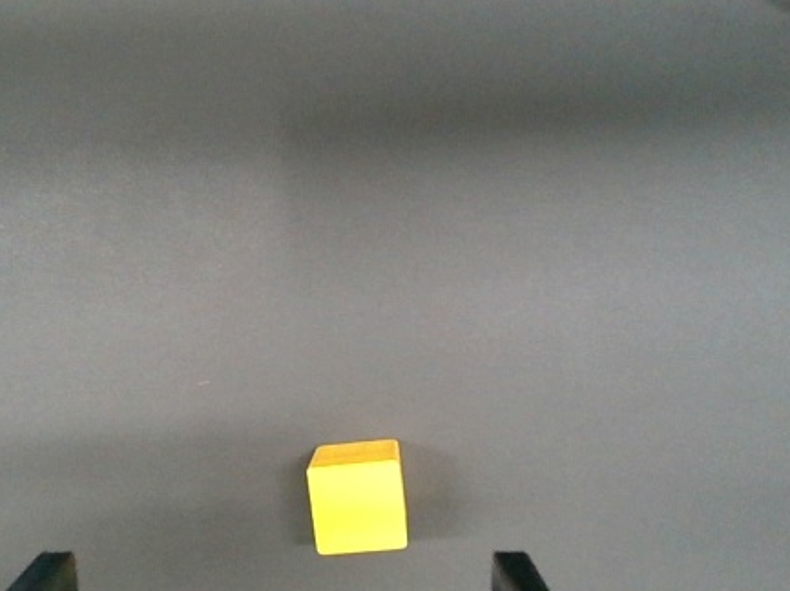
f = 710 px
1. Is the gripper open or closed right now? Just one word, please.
Open
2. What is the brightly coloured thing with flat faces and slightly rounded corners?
A yellow block
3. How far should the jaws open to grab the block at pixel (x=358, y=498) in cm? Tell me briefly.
The real width of the block at pixel (x=358, y=498) is roughly 5.2cm.
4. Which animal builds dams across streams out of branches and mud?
Beavers build dams across streams using branches and mud.
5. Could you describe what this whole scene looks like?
A bright yellow block sits on a plain grey surface, near the bottom of the view. Two dark gripper fingertips show at the lower edge, one on each side of it. Soft shadows fall across the otherwise empty surface.
